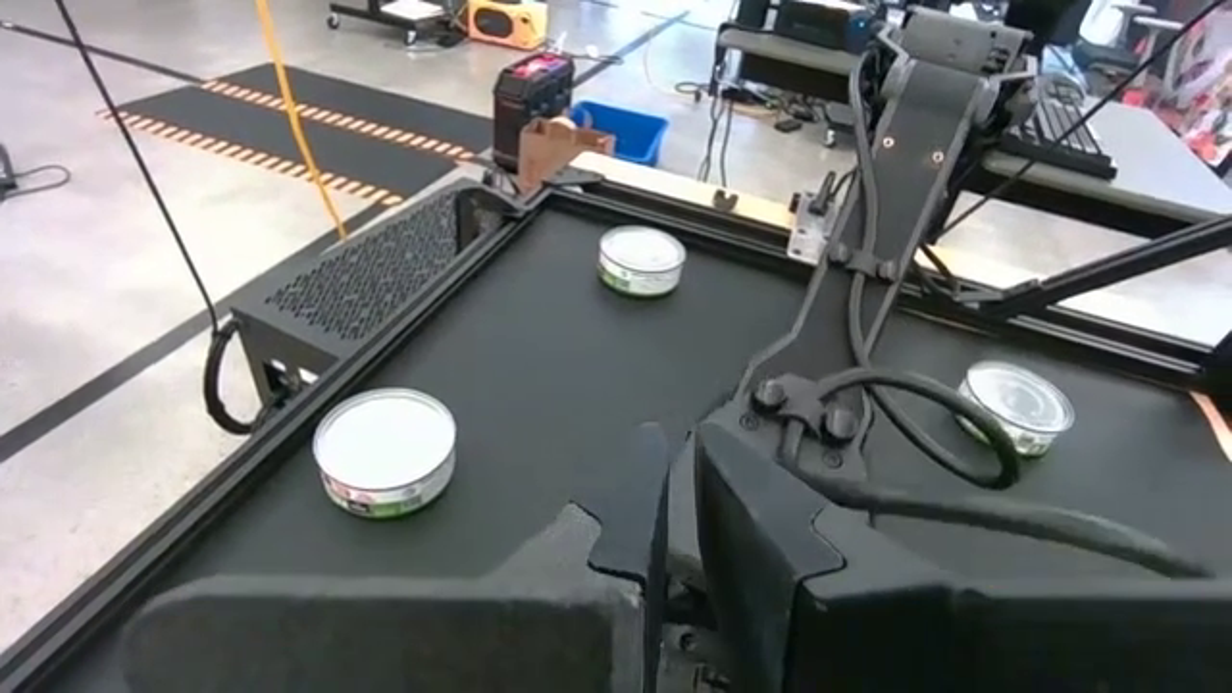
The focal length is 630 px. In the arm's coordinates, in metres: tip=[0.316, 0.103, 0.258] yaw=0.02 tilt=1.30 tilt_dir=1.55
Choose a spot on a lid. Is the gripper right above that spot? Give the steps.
Lid: pixel (382, 443)
Where the gripper would land: below the image
Offset right in the image ≈ -0.136 m
Offset up in the image ≈ 0.211 m
Image right, in the arm's axes = (cos(yaw), sin(yaw)) = (cos(0.02), sin(0.02)) = (1.000, 0.020)
Image up, in the arm's axes = (-sin(yaw), cos(yaw)) = (-0.020, 1.000)
Move = offset right × image right + offset up × image up = -0.136 × (1.000, 0.020) + 0.211 × (-0.020, 1.000) = (-0.140, 0.208) m
Goal = tip + move = (0.316, 0.103) + (-0.140, 0.208) = (0.176, 0.311) m
Distance to move = √((-0.140)² + 0.208²) = 0.251 m
Lined up (within 0.02 m)? 0.251 ≥ 0.02, so no
